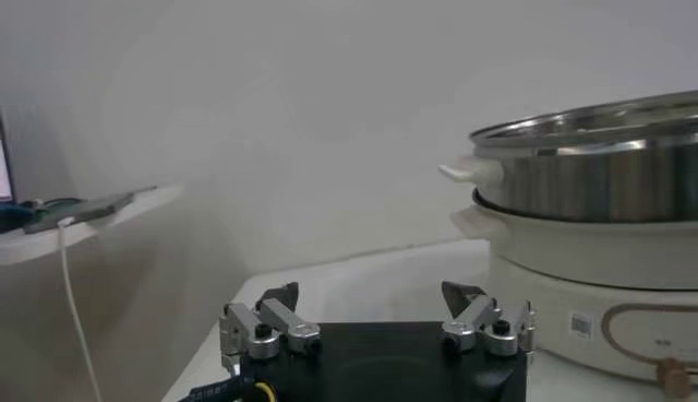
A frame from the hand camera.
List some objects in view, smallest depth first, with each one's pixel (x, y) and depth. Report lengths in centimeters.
1. stainless steel steamer pot: [636, 161]; 25.1 cm
2. white electric cooker: [588, 216]; 27.5 cm
3. white charging cable: [63, 224]; 33.9 cm
4. gray flat device: [88, 210]; 37.1 cm
5. monitor: [7, 192]; 59.7 cm

